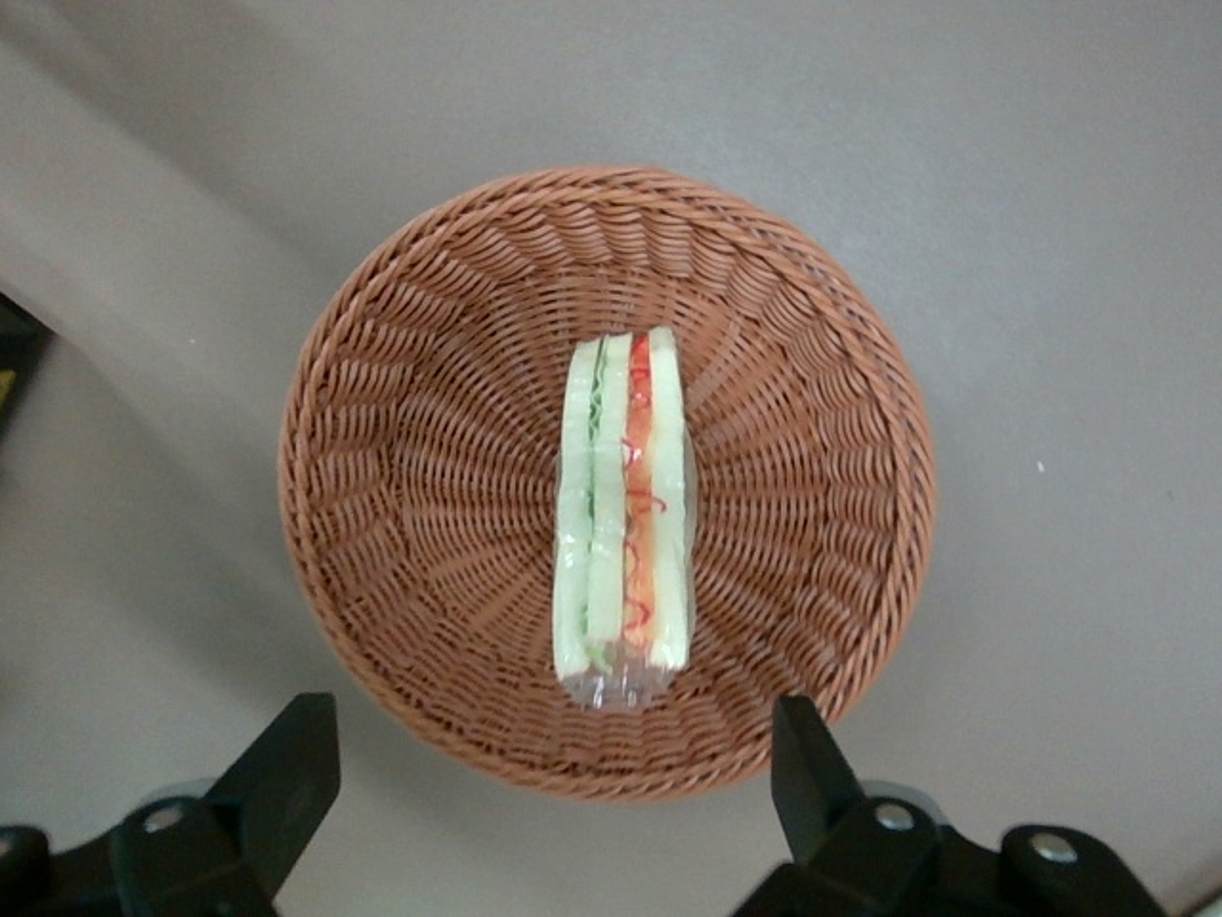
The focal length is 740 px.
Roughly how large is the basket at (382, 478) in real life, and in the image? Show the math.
True span ≈ 28.9 cm
Opposite edges: (281, 483), (934, 483)
Span in pixels = 934 - 281 = 653 px
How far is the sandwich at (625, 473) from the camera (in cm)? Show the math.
True span ≈ 15.7 cm
Opposite edges: (621, 711), (628, 335)
Span in pixels = sqrt((628 - 621)^2 + (711 - 335)^2) = 376 px
Distance from the camera = focal length * true span / span in pixels = 740 * 15.7 / 376 = 30.9 cm
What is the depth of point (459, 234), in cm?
30.9
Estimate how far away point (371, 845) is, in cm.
45.5
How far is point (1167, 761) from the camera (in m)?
0.382
